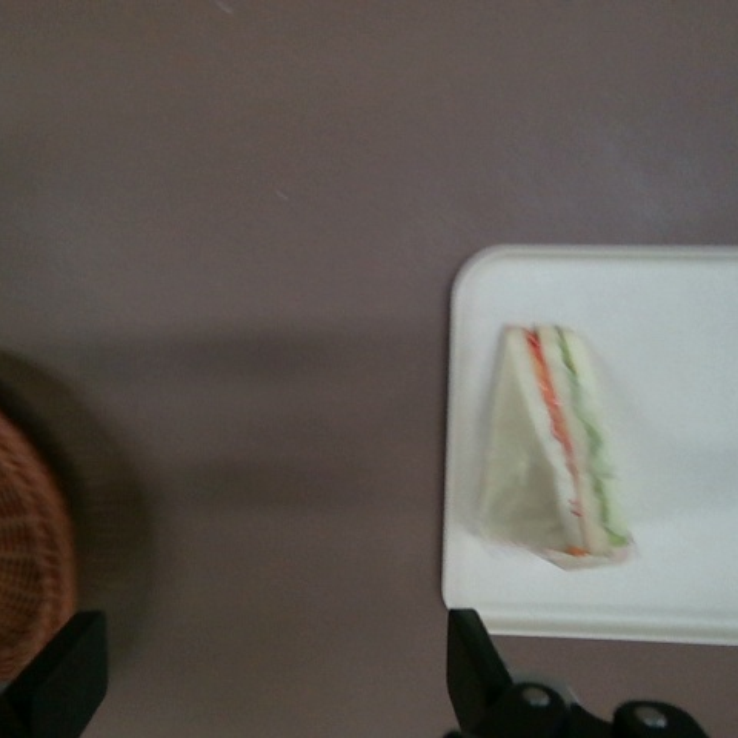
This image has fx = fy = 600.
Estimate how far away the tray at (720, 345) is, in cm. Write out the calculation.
Physical span ≈ 26.4 cm
Opposite edges: (645, 639), (647, 248)
Span in the image = sqrt((647 - 645)^2 + (639 - 248)^2) = 391 px
Distance from the camera = focal length * physical span / span in the image = 600 * 26.4 / 391 = 40.5 cm
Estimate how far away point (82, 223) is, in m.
0.401
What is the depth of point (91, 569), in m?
0.435
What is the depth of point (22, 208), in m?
0.402
